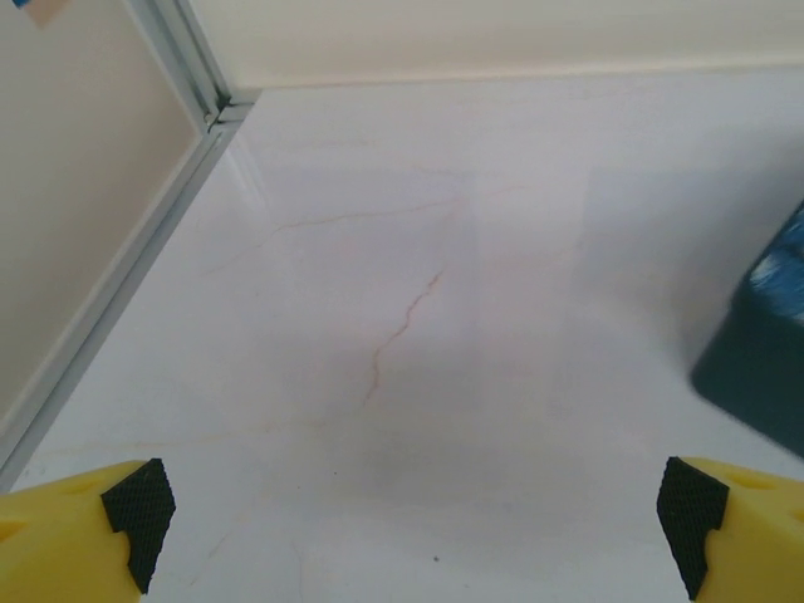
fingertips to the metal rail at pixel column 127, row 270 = 34 centimetres
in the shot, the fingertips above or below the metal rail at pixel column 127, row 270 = below
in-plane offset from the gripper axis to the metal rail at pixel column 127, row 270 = left: 21 centimetres and down: 6 centimetres
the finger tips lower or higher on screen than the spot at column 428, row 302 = lower
